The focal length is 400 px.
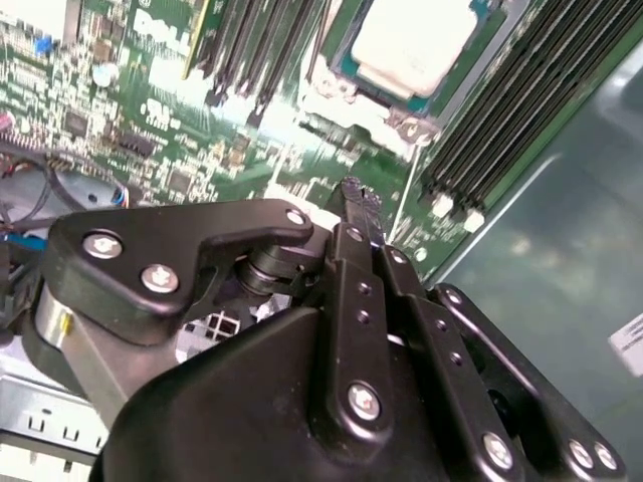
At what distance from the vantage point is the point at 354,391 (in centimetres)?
6.4

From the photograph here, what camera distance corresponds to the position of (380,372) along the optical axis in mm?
70

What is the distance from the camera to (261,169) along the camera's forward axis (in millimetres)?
217

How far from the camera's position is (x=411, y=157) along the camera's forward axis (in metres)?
0.209

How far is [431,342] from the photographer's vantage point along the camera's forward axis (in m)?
0.086

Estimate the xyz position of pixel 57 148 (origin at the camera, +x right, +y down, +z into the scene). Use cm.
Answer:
(-14.2, -4.9, 21.4)

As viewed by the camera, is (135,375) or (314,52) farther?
(314,52)

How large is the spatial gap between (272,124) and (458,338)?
0.148m

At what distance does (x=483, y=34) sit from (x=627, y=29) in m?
0.061

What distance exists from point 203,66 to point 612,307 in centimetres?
18.8

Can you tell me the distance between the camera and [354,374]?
0.067 m

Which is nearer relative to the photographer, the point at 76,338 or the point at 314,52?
the point at 76,338

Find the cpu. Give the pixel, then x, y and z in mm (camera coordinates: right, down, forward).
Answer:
(412, 40), at (40, -85, 170)

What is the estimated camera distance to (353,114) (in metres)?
0.193

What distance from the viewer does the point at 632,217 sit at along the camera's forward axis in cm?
14.6

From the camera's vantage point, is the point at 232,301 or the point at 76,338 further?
the point at 232,301

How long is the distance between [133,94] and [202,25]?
0.068 m

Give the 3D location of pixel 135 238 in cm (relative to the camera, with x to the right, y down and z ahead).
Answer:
(-3.5, 0.0, 7.6)
